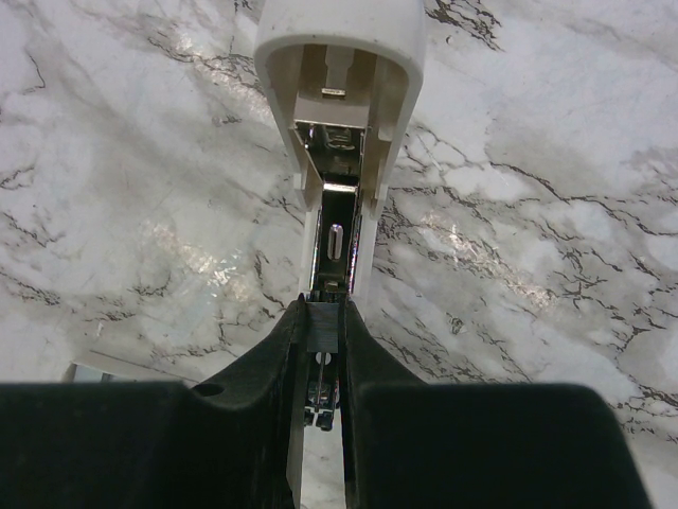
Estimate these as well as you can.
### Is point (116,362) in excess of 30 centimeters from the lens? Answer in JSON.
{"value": false}

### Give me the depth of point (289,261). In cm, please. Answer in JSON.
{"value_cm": 18.3}

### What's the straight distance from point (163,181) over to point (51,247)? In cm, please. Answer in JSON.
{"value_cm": 6.1}

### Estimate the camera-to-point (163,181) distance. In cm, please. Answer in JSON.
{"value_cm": 18.1}

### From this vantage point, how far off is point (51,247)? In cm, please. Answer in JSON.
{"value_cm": 18.7}

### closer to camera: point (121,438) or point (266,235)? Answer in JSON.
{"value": "point (121,438)"}

